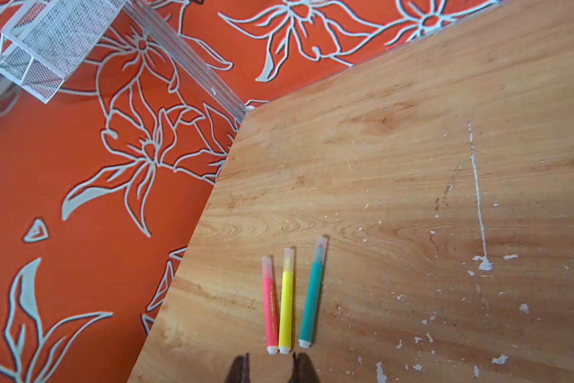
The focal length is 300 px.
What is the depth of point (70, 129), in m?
0.586
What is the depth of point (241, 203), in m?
0.622
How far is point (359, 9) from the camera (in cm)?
53.3
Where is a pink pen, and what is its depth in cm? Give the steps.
Location: (271, 319)
Endpoints: (267, 256), (273, 354)
Size in pixels = √((273 − 267)² + (354 − 256)²) = 98 px
Actual size ≈ 13.5 cm
Distance = focal length × actual size ÷ size in pixels = 300 × 13.5 ÷ 98 = 41.3 cm
